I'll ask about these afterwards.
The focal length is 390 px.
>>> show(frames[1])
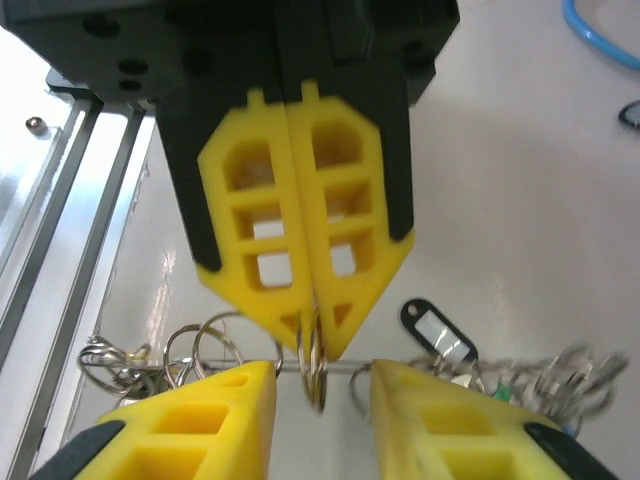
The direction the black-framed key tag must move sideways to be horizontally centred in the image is left.
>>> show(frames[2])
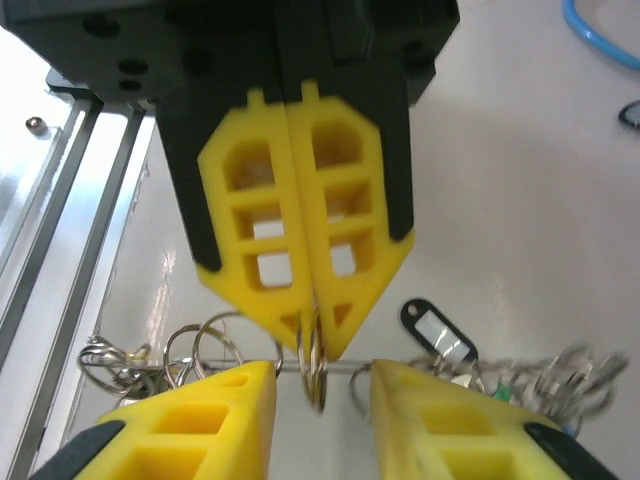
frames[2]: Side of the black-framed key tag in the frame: right.
